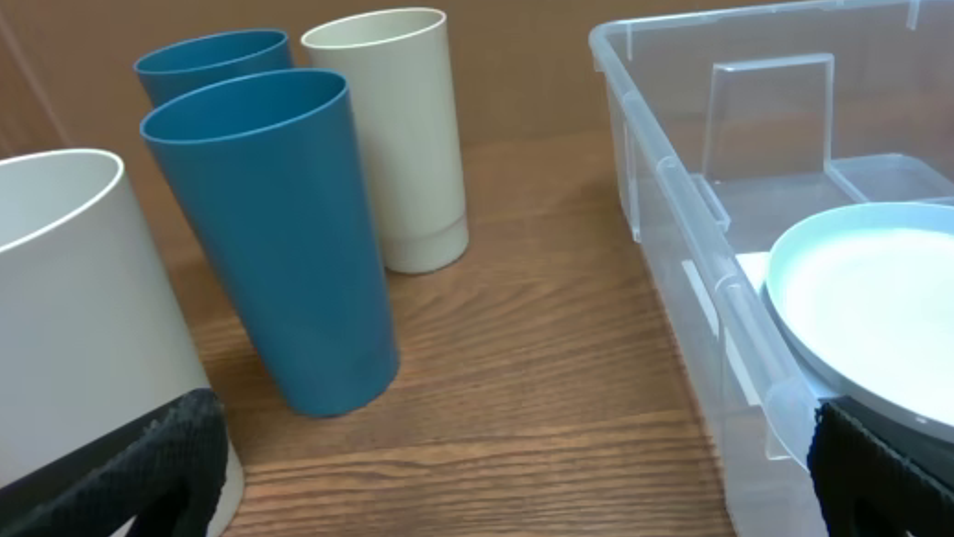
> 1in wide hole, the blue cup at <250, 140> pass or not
nope
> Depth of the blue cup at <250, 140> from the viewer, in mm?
231
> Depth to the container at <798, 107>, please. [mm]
447
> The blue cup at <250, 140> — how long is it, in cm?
18
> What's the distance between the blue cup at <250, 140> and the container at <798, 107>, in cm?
38
